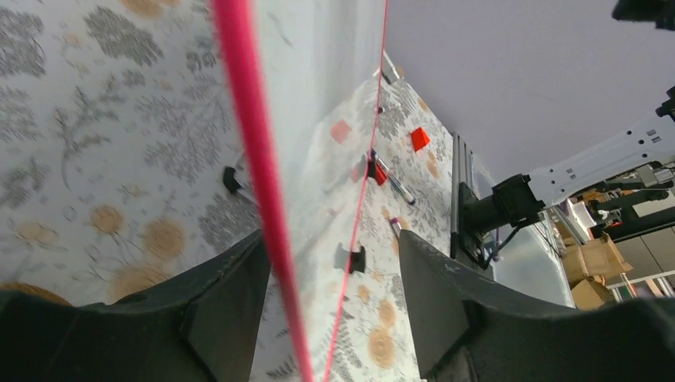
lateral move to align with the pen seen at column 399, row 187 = Right by 96 mm.
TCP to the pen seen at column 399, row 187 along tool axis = 268 mm.
